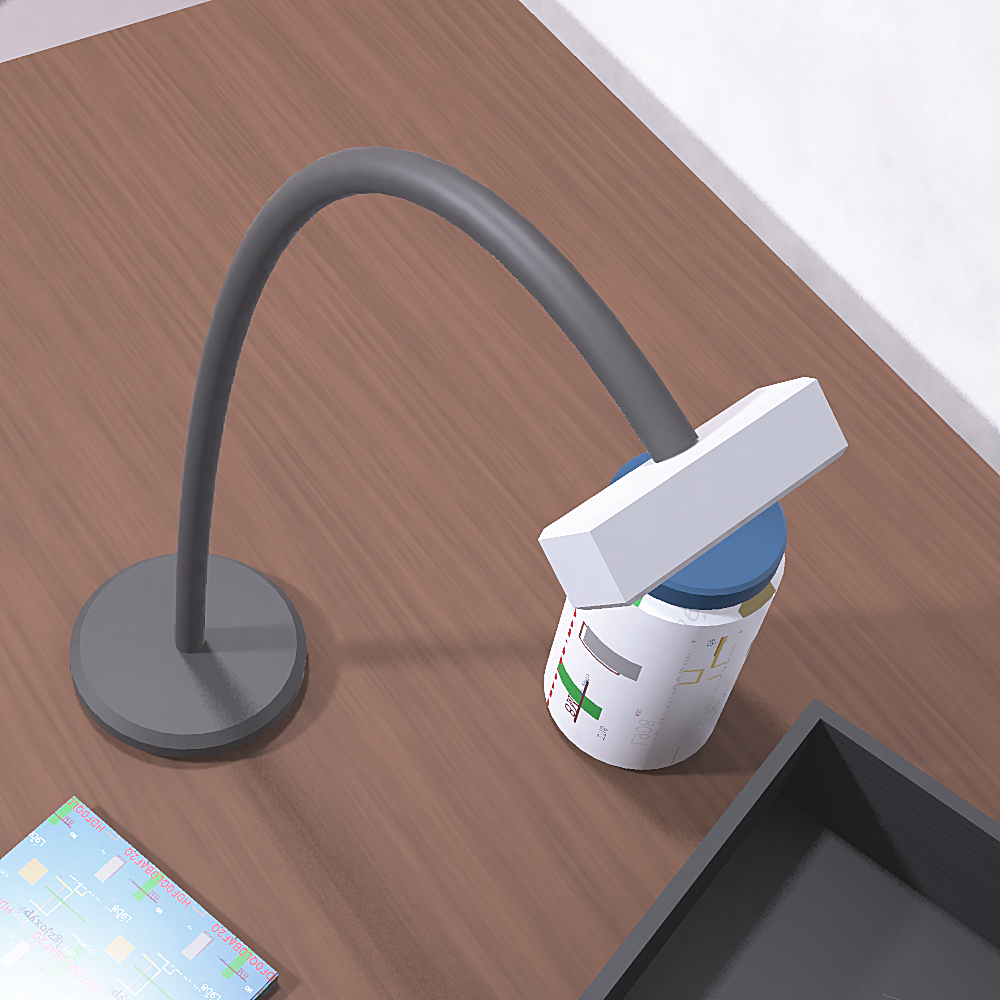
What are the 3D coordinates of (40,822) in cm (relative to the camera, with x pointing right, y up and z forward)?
(-20.9, -14.7, 81.2)

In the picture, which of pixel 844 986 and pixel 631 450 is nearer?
pixel 844 986

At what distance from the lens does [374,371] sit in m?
1.008

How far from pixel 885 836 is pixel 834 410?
0.953ft

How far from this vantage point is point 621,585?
1.509 feet

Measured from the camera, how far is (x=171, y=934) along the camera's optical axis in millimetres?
778

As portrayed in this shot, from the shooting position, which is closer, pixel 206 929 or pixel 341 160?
pixel 341 160

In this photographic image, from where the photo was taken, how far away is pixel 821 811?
2.817 ft

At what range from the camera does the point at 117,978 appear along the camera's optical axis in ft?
2.503

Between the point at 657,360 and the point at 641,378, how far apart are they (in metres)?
0.565

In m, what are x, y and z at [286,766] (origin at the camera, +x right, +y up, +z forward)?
(-0.101, -0.126, 0.847)

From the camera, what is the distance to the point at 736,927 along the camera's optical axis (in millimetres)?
825

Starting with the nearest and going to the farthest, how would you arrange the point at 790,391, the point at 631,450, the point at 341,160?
the point at 790,391, the point at 341,160, the point at 631,450

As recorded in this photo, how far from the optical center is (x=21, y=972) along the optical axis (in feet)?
2.489

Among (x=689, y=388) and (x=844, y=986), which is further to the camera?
(x=689, y=388)

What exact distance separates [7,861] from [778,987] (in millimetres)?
350

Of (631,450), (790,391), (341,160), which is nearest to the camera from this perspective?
(790,391)

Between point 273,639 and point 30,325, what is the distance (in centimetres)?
25.6

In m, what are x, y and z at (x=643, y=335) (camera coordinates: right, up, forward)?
(0.085, 0.097, 1.054)

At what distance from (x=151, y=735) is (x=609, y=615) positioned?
0.222 meters

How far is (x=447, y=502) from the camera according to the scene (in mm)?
958

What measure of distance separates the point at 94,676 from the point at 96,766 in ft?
0.138

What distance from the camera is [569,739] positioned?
87.0 centimetres
